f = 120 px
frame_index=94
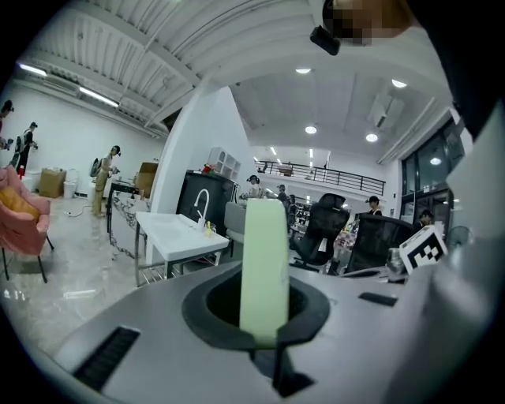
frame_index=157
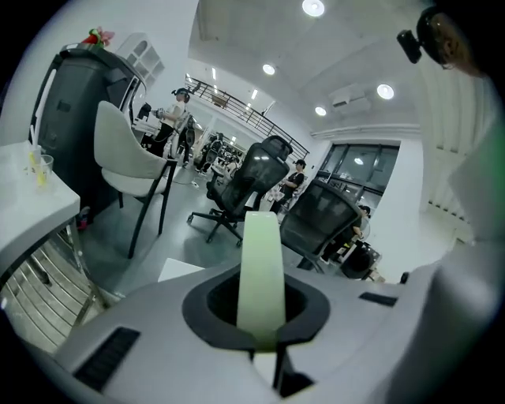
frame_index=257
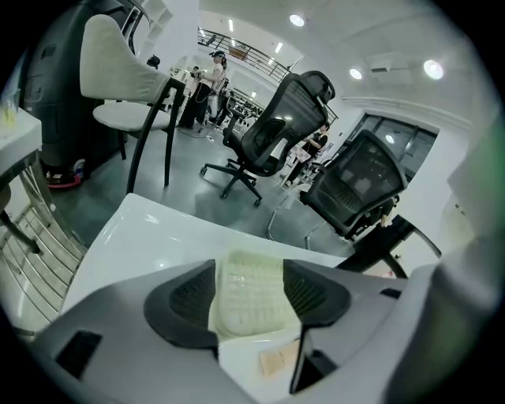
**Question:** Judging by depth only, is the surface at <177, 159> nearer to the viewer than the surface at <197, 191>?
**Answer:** No

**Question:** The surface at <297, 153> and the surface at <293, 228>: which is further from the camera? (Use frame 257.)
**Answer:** I'd go with the surface at <297, 153>.

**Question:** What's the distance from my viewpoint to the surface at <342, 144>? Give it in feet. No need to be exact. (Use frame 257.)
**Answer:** About 14 feet.

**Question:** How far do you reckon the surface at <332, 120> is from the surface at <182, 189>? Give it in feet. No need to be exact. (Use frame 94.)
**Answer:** About 22 feet, straight-line.

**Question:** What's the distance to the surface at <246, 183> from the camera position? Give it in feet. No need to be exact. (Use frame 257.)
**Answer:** 4 feet or so.

